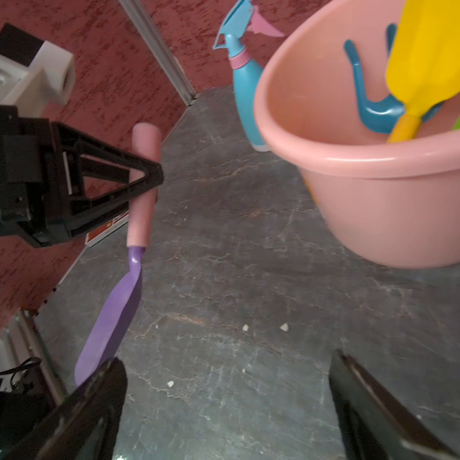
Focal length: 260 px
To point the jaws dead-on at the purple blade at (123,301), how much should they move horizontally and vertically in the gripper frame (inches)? 3.0 in left, 1.7 in down
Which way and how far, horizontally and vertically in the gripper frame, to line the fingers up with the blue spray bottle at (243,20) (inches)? 0.9 in right, 6.5 in up
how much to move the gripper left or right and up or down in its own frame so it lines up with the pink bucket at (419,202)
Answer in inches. 4.7 in right, 1.1 in up
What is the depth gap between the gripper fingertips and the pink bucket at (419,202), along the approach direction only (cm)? 8.5 cm
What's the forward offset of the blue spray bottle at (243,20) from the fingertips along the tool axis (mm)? 368 mm
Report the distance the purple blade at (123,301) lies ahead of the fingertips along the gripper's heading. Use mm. 84 mm
